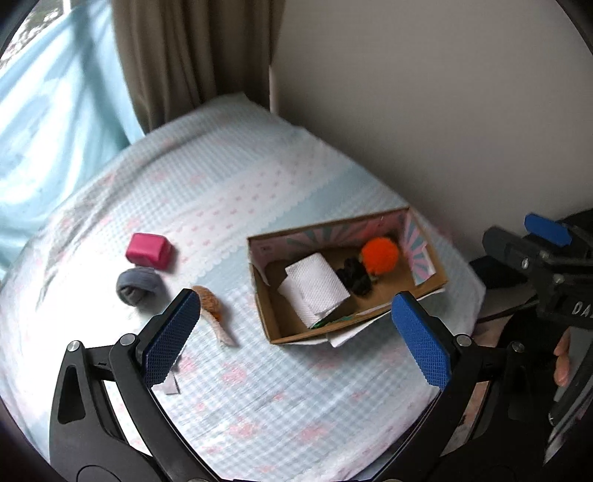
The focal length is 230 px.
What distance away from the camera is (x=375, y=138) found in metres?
0.647

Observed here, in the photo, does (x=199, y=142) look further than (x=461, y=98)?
Yes

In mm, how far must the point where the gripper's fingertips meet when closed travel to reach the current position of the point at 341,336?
237

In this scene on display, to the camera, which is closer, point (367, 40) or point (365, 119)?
point (367, 40)

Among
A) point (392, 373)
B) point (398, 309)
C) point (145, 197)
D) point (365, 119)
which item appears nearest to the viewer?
point (398, 309)

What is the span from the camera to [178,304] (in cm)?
9.2

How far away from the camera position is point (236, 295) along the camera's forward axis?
446 millimetres

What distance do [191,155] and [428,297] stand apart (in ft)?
2.494

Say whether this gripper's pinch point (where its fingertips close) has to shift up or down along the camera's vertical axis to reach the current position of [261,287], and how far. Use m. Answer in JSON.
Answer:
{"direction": "down", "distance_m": 0.064}

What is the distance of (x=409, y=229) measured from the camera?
1.416ft

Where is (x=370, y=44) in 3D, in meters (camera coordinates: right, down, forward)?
(0.203, -0.514, 0.452)

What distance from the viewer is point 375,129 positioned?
62.6 cm

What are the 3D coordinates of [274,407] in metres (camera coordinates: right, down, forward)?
(-0.041, 0.327, 0.330)

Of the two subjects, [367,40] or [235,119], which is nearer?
[367,40]

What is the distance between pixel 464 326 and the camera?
412mm

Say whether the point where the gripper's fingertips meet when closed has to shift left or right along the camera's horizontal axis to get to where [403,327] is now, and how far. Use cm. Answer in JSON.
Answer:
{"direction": "right", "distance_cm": 5.3}

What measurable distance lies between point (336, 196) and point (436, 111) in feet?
1.192

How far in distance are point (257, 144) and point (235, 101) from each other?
0.869 feet

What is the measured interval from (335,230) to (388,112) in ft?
1.363

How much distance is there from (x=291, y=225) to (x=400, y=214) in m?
0.248

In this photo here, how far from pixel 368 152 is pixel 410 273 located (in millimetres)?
430

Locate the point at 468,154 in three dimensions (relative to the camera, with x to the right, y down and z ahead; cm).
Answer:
(44.1, -19.4, 44.2)

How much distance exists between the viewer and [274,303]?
423 mm

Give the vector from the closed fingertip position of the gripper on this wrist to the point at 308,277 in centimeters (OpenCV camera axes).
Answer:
(2.1, 4.8, 27.2)

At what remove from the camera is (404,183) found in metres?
0.657

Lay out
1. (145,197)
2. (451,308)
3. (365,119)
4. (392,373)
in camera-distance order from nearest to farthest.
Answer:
1. (392,373)
2. (451,308)
3. (145,197)
4. (365,119)

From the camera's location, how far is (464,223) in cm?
55.0
